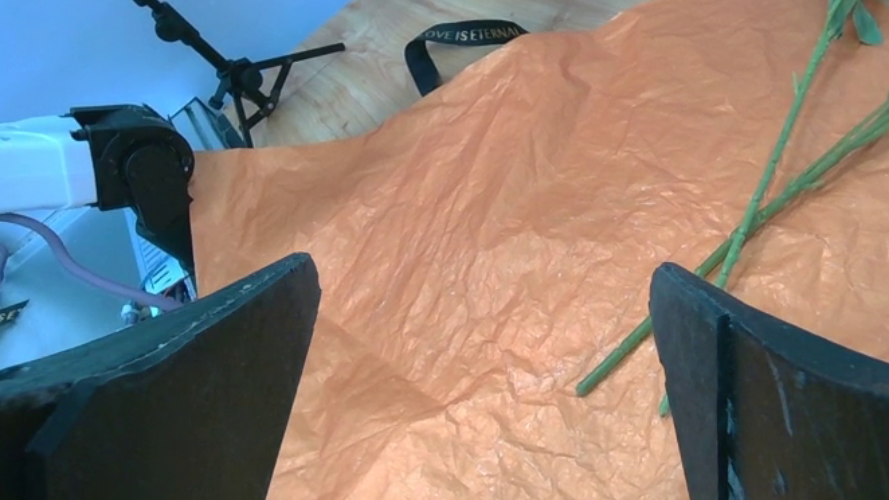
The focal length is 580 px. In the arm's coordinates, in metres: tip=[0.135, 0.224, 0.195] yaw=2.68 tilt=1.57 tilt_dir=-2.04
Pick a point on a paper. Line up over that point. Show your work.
Paper: at (488, 221)
Spot straight below the gripper: (640, 458)
Offset right in the picture ≈ -0.082 m
Offset up in the picture ≈ 0.164 m
Picture right, in the arm's axes = (cos(yaw), sin(yaw)) = (cos(2.68), sin(2.68)) = (-0.895, 0.445)
Picture up, in the arm's axes = (-sin(yaw), cos(yaw)) = (-0.445, -0.895)
Move = offset right * picture right + offset up * picture up = -0.082 * (-0.895, 0.445) + 0.164 * (-0.445, -0.895) = (0.000, -0.183) m
New position = tip + move = (0.135, 0.224) + (0.000, -0.183) = (0.135, 0.041) m
Length of the move = sqrt(0.000^2 + (-0.183)^2) = 0.183 m
Already lined up (within 0.02 m)? 0.183 >= 0.02, so no
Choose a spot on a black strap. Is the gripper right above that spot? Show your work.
Black strap: at (473, 32)
Spot straight below the gripper: (640, 458)
Offset right in the picture ≈ -0.099 m
Offset up in the picture ≈ 0.392 m
Picture right, in the arm's axes = (cos(yaw), sin(yaw)) = (cos(2.68), sin(2.68)) = (-0.895, 0.445)
Picture up, in the arm's axes = (-sin(yaw), cos(yaw)) = (-0.445, -0.895)
Move = offset right * picture right + offset up * picture up = -0.099 * (-0.895, 0.445) + 0.392 * (-0.445, -0.895) = (-0.086, -0.395) m
New position = tip + move = (0.135, 0.224) + (-0.086, -0.395) = (0.049, -0.171) m
Length of the move = sqrt((-0.086)^2 + (-0.395)^2) = 0.404 m
Lined up (within 0.02 m)? 0.404 >= 0.02, so no
